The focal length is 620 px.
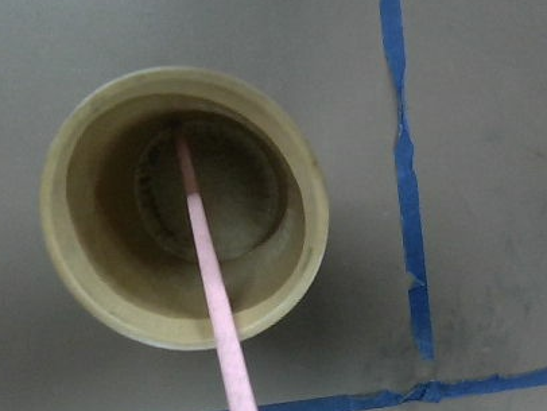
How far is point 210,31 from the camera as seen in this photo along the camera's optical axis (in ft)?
0.979

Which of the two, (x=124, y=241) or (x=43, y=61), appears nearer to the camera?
(x=124, y=241)

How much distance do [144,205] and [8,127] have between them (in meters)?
0.076

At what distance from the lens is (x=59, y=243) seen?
0.578ft

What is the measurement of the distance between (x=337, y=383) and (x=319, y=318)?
0.036m

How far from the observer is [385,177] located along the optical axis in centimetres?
30.8

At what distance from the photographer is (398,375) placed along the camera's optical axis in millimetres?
317

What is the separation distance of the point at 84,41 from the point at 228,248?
0.119m

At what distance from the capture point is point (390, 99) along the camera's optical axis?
12.02 inches

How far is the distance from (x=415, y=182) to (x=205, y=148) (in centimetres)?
10.4

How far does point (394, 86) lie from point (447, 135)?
3.5 centimetres

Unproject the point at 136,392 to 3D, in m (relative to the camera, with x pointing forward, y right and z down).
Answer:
(0.311, -0.070, 0.096)

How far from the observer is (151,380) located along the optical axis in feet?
1.019

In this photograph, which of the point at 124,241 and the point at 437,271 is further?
the point at 437,271

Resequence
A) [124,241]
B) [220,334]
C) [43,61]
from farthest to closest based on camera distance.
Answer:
[43,61] > [124,241] > [220,334]

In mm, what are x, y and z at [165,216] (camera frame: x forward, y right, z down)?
(296, -52, 5)

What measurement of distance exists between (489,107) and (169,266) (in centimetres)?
17.1

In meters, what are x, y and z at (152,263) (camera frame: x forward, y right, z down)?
(0.256, -0.050, 0.024)

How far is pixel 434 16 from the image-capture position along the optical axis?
0.303 metres

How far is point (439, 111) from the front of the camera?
0.307 meters

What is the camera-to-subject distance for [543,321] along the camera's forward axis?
0.318m

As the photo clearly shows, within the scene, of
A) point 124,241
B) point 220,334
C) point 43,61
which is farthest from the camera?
point 43,61

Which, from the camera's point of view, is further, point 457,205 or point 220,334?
point 457,205
